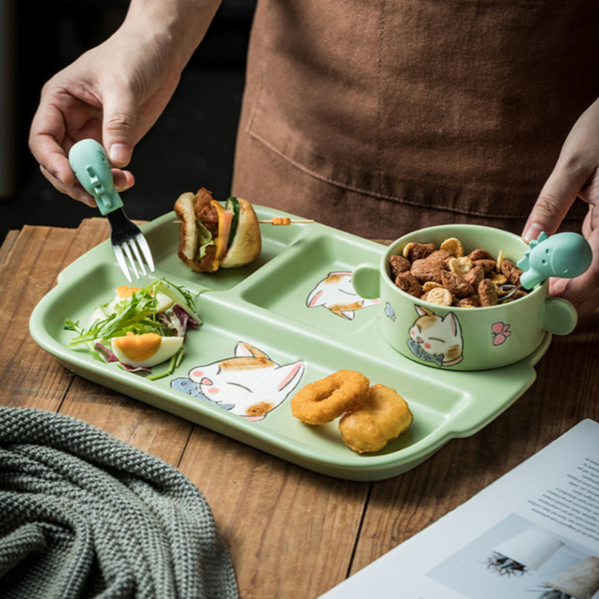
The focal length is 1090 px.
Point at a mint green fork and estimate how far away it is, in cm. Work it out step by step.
Pixel: (110, 207)
Opposite edges: (80, 141), (144, 275)
Span in the image = √((144 - 80)² + (275 - 141)²) = 148 px
Physical span ≈ 9.9 cm
Distance = focal length · physical span / span in the image = 1090 · 9.9 / 148 = 72.9 cm
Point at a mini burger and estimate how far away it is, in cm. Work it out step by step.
Pixel: (216, 232)
Opposite edges: (174, 211), (259, 252)
Span in the image = √((259 - 174)² + (252 - 211)²) = 94 px
Physical span ≈ 6.7 cm
Distance = focal length · physical span / span in the image = 1090 · 6.7 / 94 = 77.7 cm
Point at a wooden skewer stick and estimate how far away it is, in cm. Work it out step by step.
Pixel: (277, 221)
Opposite edges: (173, 221), (312, 221)
Span in the image = 312 - 173 = 139 px
Physical span ≈ 10.2 cm
Distance = focal length · physical span / span in the image = 1090 · 10.2 / 139 = 80.0 cm
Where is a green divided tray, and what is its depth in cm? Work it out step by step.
Pixel: (282, 351)
Opposite edges: (54, 291), (506, 407)
Span in the image = √((506 - 54)² + (407 - 291)²) = 467 px
Physical span ≈ 29.9 cm
Distance = focal length · physical span / span in the image = 1090 · 29.9 / 467 = 69.8 cm
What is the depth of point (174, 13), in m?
0.836
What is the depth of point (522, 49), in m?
0.796
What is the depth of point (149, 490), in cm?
59.9
